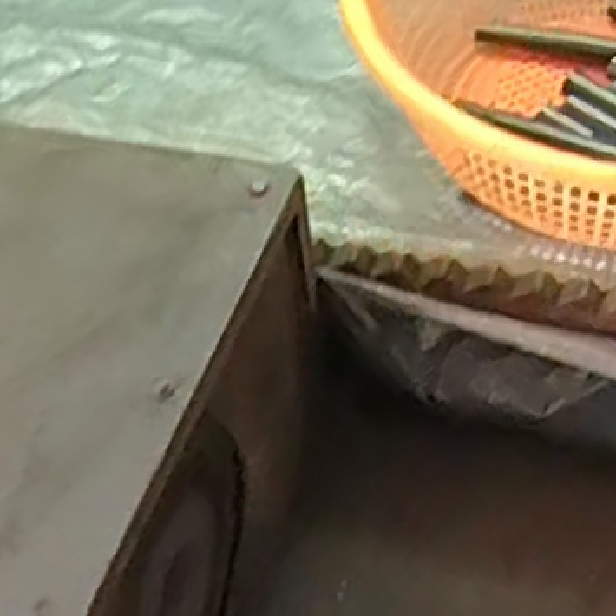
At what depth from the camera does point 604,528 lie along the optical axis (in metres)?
0.66

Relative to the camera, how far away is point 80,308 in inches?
22.24

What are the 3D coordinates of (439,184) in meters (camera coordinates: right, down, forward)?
(0.093, -0.087, 0.743)

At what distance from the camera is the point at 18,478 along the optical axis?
49.7cm

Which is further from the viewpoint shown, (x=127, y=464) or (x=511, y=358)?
(x=511, y=358)

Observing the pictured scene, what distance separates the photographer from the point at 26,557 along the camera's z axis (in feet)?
1.53

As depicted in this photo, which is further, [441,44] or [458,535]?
[441,44]

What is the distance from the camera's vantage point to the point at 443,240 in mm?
717

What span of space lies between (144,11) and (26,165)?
0.30 m

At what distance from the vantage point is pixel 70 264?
587mm

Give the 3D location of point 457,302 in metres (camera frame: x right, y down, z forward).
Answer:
(0.094, -0.003, 0.659)

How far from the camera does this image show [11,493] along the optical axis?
0.49m

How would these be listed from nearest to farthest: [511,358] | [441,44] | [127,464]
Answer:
[127,464]
[511,358]
[441,44]

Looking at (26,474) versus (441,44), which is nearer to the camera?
(26,474)

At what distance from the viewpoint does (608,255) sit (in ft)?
2.24

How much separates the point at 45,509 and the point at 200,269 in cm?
15.1

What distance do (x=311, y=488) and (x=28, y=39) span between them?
43.8 cm

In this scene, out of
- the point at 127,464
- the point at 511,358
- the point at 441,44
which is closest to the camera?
the point at 127,464

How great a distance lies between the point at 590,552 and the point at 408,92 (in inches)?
12.11

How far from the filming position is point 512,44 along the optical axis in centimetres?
82.4

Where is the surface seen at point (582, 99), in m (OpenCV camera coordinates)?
(0.203, -0.155, 0.768)

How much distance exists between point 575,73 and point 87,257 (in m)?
0.40

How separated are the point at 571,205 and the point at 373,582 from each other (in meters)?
0.27
